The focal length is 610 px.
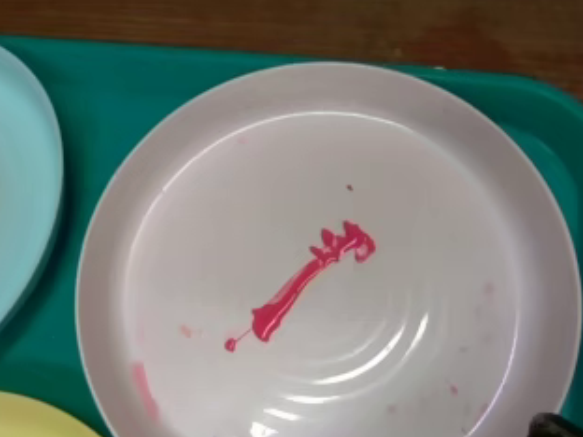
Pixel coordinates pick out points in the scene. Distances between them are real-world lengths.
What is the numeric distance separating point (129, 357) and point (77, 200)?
0.080 metres

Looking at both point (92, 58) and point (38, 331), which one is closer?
point (38, 331)

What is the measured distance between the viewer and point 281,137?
265 mm

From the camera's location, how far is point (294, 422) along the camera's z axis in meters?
0.227

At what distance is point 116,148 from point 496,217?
16.8 cm

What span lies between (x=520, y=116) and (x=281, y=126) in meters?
0.098

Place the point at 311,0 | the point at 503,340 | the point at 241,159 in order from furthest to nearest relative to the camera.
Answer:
the point at 311,0 → the point at 241,159 → the point at 503,340

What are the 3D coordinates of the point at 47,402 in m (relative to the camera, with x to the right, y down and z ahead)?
(-0.101, 0.076, 0.240)

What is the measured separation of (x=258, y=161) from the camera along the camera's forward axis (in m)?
0.262

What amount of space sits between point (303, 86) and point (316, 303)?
0.304 ft

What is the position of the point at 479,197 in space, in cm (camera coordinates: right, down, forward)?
(7.4, -0.8, 25.0)

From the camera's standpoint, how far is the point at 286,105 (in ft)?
0.869

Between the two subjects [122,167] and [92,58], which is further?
[92,58]

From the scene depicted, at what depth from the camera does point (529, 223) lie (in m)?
0.240

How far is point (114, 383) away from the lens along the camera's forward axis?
0.229 meters

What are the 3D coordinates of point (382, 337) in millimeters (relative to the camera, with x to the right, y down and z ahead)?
(34, 45, 236)

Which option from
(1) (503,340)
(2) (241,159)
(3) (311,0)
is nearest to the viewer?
(1) (503,340)

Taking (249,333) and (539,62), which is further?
(539,62)

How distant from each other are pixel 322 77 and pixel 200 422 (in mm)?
150

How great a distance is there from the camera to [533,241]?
0.238 meters

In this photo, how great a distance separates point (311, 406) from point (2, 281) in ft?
0.470

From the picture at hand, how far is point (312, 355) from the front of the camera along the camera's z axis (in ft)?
0.772

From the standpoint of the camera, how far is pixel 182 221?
25.5 centimetres
